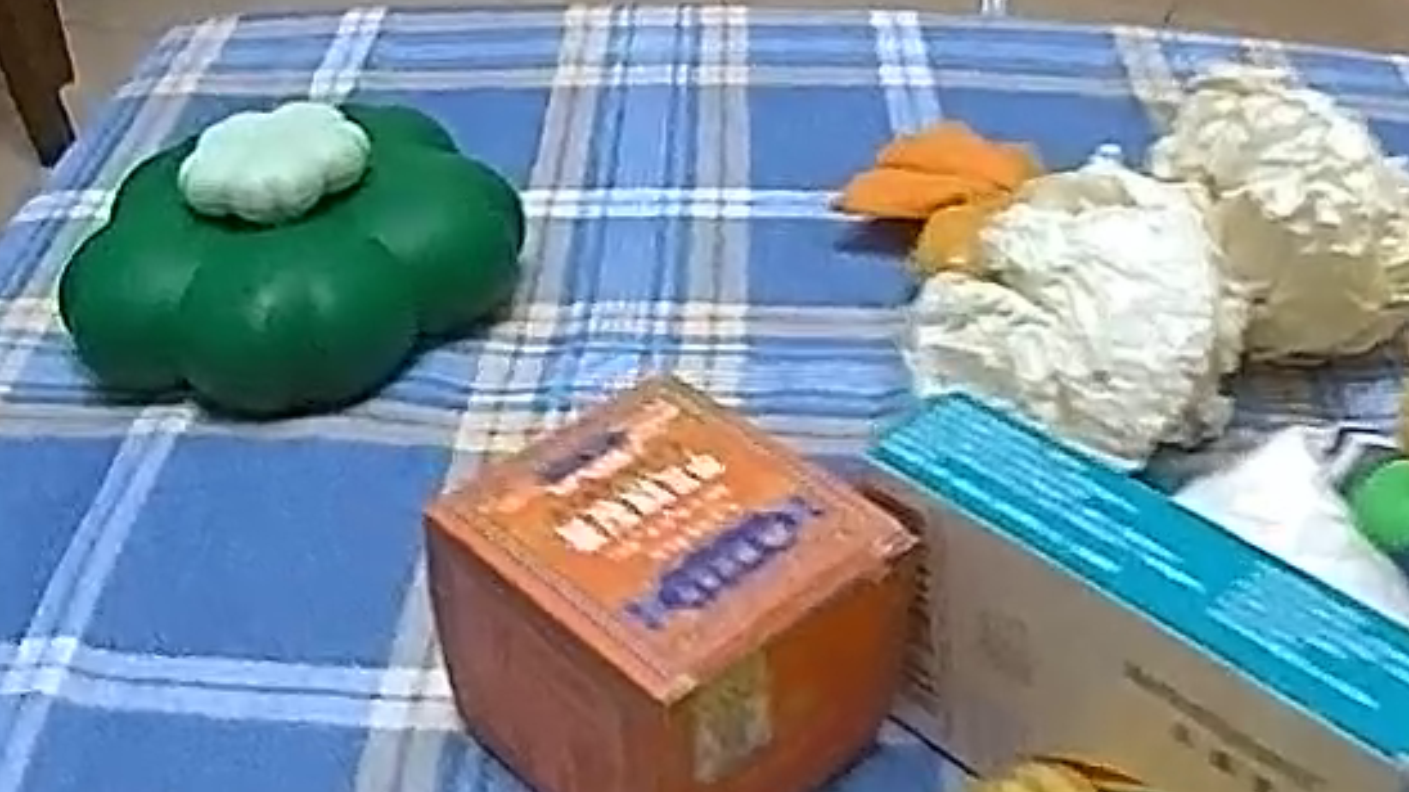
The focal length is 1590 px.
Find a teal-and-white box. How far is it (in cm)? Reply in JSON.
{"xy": [1274, 729], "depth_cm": 16.9}
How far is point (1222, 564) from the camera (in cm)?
18.2
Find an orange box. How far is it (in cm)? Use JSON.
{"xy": [674, 613], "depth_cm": 19.3}
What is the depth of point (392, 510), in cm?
27.7
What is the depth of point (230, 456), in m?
0.29
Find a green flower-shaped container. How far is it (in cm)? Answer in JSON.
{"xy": [302, 312], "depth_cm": 28.6}
